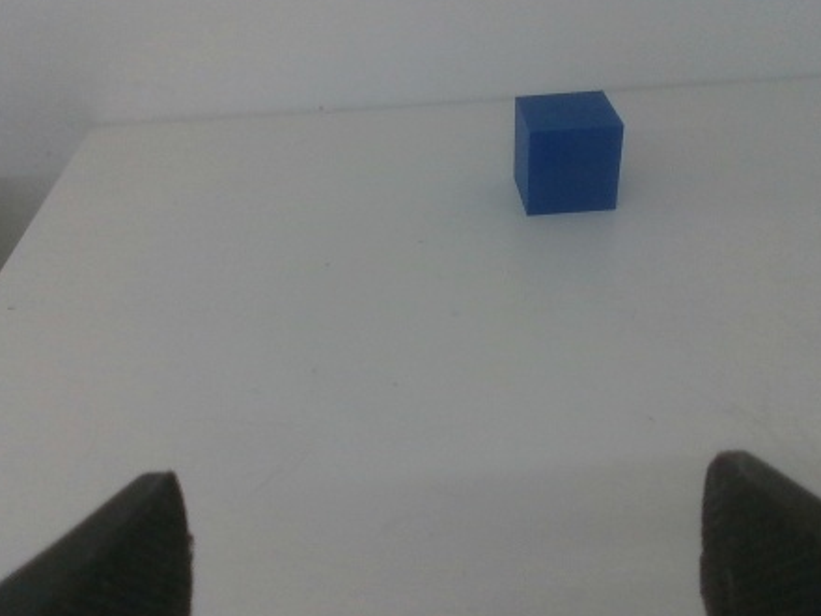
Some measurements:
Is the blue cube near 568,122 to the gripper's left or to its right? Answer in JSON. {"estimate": "right"}
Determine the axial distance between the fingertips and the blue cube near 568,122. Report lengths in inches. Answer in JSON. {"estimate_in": 13.7}
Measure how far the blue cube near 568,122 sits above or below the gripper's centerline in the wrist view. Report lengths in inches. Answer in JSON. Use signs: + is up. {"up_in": 0.2}
